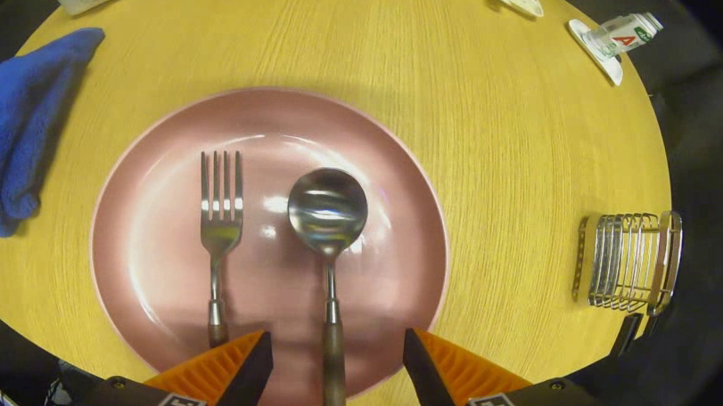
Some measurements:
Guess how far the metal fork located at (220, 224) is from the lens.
Approximately 14.8 centimetres.
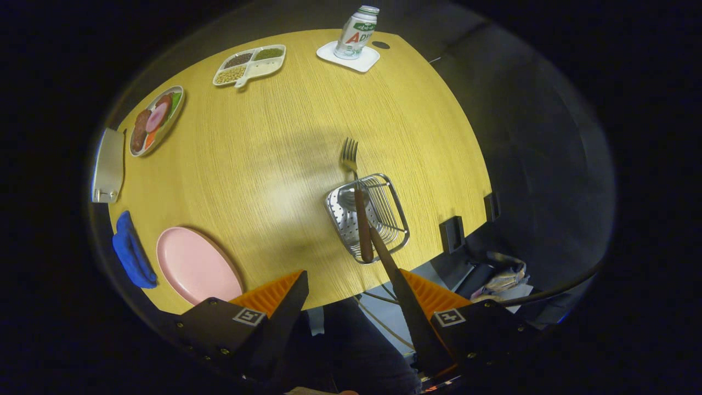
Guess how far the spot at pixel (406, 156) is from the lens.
Approximately 33.8 centimetres.
